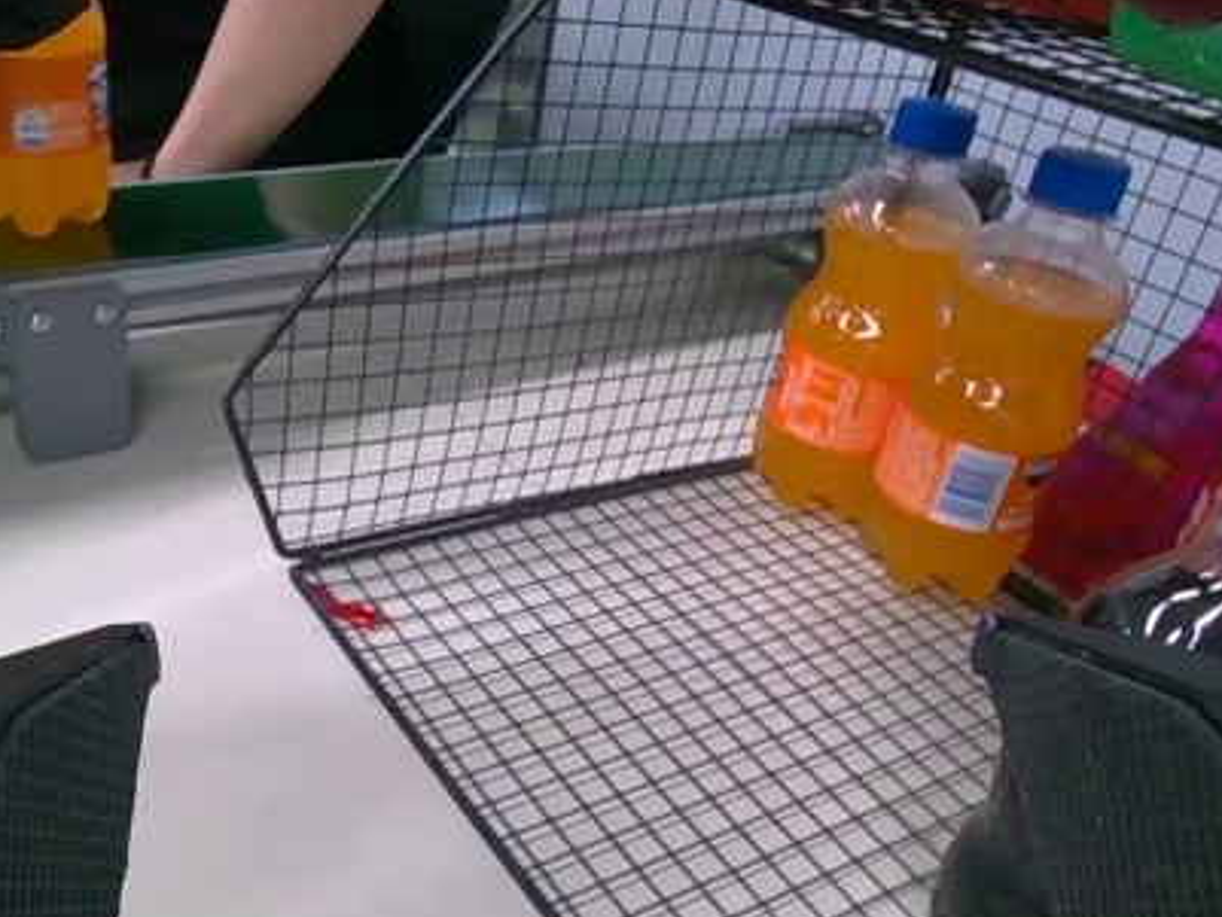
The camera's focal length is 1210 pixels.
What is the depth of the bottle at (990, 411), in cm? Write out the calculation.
True span ≈ 15.4 cm
Edge pixels: (913, 585), (1103, 157)
Span in the image = √((1103 − 913)² + (585 − 157)²) = 468 px
Distance from the camera = focal length × true span ÷ span in the image = 1210 × 15.4 ÷ 468 = 39.8 cm
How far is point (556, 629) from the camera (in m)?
0.407
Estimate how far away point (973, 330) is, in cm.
39.8
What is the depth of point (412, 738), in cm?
35.5
